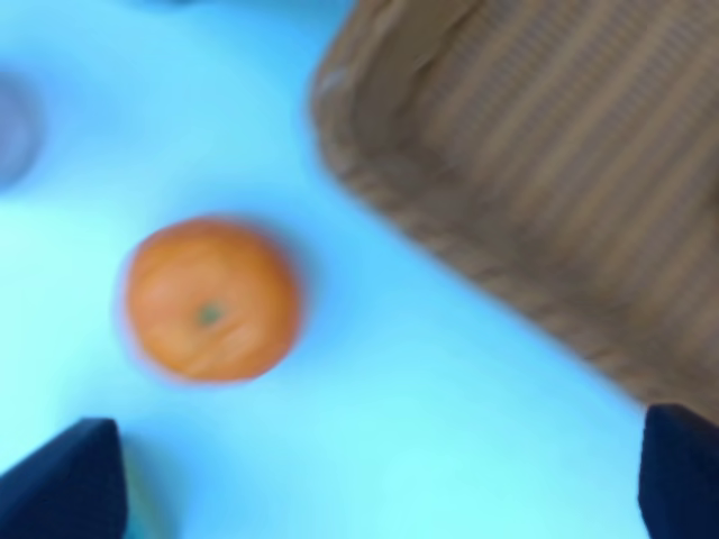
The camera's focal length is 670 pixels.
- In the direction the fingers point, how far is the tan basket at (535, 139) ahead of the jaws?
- Approximately 0.199 metres.
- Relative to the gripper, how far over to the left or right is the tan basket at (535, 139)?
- Should be 0.074 metres to the right.
